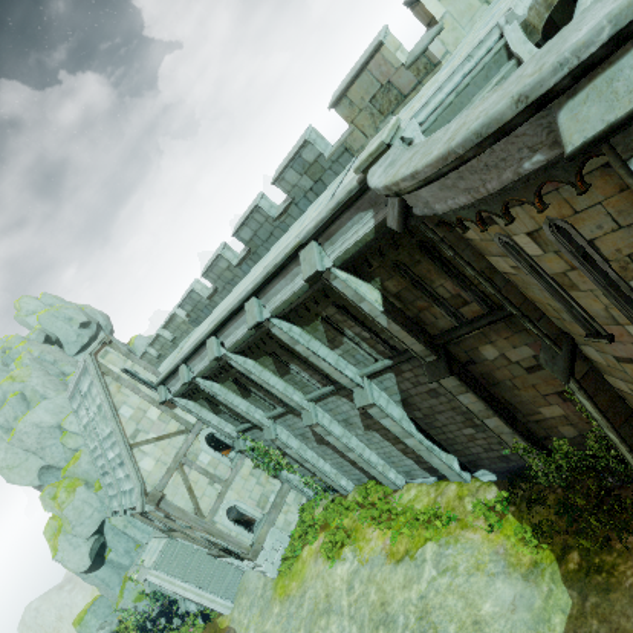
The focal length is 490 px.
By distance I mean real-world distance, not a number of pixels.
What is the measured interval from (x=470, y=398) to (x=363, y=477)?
10043 millimetres

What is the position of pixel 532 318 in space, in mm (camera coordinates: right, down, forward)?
(4002, 56, 8764)

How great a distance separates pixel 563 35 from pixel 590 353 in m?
5.94

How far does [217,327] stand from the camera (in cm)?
1735

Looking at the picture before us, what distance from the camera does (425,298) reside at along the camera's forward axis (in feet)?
40.1

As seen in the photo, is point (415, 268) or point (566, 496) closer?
point (415, 268)

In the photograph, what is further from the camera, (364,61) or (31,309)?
(31,309)

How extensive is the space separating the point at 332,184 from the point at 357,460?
36.1ft

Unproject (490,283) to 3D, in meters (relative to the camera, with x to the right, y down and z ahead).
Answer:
(3.09, -0.56, 8.53)

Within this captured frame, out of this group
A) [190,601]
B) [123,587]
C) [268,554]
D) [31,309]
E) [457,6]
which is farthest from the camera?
[31,309]

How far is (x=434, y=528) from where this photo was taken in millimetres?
16228

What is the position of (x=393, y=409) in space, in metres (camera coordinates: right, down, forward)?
(2.64, 3.15, 16.16)

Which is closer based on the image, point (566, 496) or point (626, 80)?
point (626, 80)

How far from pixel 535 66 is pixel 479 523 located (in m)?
14.4

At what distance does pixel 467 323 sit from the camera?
12135 millimetres

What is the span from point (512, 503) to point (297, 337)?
865 centimetres

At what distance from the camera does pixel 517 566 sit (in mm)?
13177

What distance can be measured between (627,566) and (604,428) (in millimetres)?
3689

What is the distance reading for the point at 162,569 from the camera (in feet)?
94.3

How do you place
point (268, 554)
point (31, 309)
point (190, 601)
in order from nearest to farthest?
1. point (268, 554)
2. point (190, 601)
3. point (31, 309)

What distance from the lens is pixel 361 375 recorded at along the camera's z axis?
51.9 ft

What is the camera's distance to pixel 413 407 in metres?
16.0

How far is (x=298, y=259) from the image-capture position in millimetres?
12980
